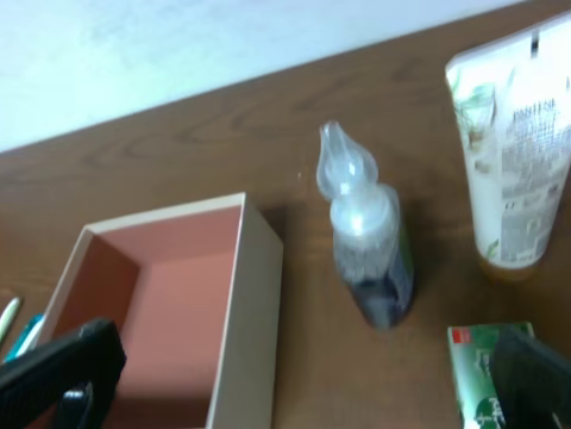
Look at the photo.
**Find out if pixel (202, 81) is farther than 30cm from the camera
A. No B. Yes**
B

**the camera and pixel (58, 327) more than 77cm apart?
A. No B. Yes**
A

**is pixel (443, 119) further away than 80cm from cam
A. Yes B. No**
B

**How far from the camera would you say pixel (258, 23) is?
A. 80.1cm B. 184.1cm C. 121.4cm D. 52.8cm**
D

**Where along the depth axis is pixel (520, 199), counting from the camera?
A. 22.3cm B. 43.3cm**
A

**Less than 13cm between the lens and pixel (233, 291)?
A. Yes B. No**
B

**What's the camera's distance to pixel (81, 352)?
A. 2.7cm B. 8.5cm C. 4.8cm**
B

